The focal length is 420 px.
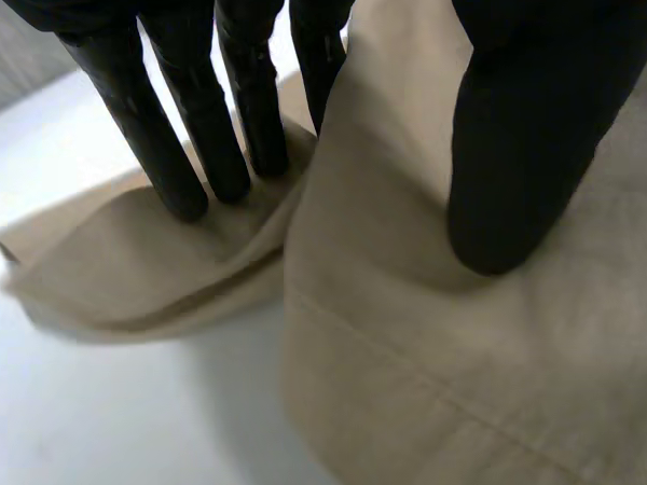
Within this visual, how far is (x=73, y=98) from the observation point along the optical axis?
0.481 meters

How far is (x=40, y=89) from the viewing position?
0.521 metres

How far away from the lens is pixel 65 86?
1.683ft

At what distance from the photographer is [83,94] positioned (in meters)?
0.488

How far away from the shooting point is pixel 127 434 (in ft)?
0.678

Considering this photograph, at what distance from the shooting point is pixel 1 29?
1.618 ft

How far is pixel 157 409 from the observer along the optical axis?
21.5cm

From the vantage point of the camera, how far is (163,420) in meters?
0.210
